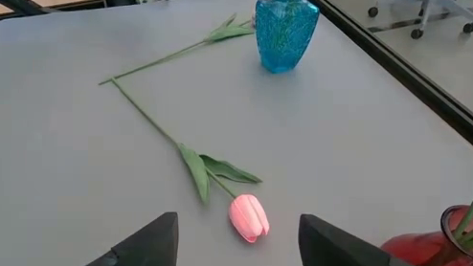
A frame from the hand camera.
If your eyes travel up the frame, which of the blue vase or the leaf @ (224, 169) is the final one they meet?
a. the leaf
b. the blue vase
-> b
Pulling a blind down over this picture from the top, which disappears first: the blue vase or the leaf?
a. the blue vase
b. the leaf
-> a
